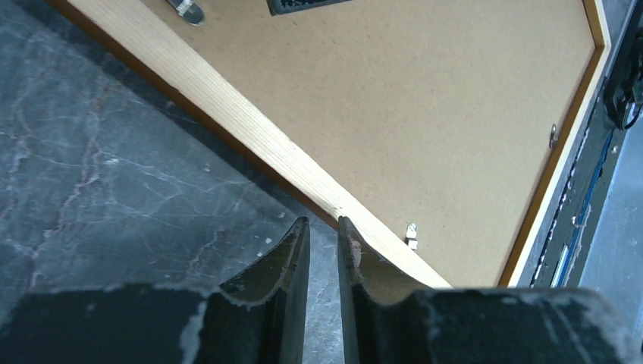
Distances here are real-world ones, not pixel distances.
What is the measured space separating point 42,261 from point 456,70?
23.1cm

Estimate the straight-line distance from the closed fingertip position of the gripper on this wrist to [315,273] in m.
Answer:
0.04

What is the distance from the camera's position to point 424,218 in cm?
20.9

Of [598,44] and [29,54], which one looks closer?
[29,54]

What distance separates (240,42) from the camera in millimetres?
129

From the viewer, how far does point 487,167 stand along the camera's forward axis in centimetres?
24.6

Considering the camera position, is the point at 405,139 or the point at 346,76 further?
the point at 405,139

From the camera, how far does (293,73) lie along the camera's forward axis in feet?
0.47

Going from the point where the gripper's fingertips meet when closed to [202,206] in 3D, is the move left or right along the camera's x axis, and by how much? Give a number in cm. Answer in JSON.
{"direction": "left", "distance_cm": 5.0}

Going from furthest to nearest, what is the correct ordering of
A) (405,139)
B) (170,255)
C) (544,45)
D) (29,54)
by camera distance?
(544,45) > (405,139) > (170,255) > (29,54)

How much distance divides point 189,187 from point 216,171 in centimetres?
1.3

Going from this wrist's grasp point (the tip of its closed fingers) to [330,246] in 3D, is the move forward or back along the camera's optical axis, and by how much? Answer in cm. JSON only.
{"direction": "forward", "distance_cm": 2.9}

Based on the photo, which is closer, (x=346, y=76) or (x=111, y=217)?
(x=111, y=217)

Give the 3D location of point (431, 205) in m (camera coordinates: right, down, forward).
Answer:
(0.067, 0.015, 0.211)

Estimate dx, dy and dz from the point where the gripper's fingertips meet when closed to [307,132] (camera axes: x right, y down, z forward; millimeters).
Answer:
(-7, -42, 2)

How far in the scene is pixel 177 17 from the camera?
116 millimetres

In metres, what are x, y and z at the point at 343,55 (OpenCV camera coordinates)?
(0.008, -0.062, 0.159)

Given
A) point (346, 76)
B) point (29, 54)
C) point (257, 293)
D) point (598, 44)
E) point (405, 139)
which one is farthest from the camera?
point (598, 44)

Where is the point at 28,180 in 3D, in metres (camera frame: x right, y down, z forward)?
(-0.096, -0.001, 0.105)

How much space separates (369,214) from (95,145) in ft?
0.39

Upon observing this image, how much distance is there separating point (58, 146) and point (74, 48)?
1.30 inches

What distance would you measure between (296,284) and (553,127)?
32.3 cm

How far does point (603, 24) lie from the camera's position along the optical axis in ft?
1.08

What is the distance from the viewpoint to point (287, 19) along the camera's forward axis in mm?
140

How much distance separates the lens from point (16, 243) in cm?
10.5

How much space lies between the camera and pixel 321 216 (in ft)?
0.54
